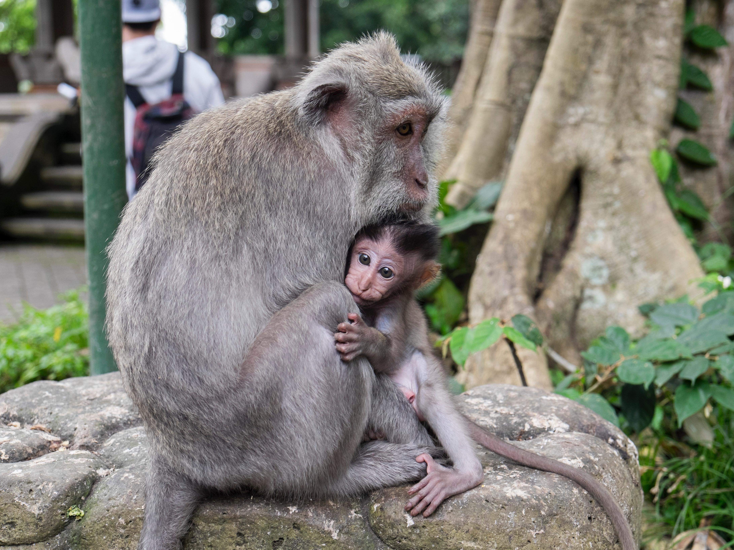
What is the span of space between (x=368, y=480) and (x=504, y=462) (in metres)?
0.49

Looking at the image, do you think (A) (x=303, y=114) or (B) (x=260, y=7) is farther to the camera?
(B) (x=260, y=7)

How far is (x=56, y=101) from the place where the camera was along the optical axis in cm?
1279

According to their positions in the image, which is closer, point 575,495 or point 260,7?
point 575,495

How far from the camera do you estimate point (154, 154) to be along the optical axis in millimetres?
2623

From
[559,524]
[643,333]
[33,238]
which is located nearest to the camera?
[559,524]

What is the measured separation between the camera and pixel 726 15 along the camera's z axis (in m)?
5.20

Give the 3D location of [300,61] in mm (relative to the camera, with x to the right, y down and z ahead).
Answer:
(-1206, -3913, 13190)

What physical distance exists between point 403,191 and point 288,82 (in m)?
11.0

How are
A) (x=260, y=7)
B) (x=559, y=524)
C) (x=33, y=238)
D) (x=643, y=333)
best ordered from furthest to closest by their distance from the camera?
(x=260, y=7)
(x=33, y=238)
(x=643, y=333)
(x=559, y=524)

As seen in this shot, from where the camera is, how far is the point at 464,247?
512cm

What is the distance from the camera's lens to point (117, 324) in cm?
228

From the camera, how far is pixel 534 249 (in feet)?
14.8

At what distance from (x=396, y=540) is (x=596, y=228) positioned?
3046mm

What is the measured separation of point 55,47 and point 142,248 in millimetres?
12826

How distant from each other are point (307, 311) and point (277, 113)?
28.7 inches

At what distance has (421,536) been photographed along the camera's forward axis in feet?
7.05

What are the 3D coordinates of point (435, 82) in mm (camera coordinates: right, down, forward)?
(272, -761, 2848)

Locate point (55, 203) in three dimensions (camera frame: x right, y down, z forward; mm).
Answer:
(-4516, -1044, 10519)

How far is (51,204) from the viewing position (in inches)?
416

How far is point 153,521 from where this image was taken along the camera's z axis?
2201 mm

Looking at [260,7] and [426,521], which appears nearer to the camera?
[426,521]

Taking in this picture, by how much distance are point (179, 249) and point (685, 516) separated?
259 centimetres
